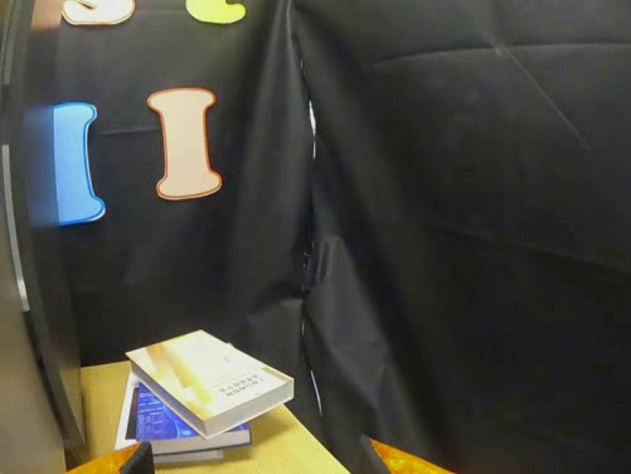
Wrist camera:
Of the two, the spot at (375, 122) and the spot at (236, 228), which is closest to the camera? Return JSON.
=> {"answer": "spot at (375, 122)"}
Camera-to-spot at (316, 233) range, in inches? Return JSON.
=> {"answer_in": 41.7}
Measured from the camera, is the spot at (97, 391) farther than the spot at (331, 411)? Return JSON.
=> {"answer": false}
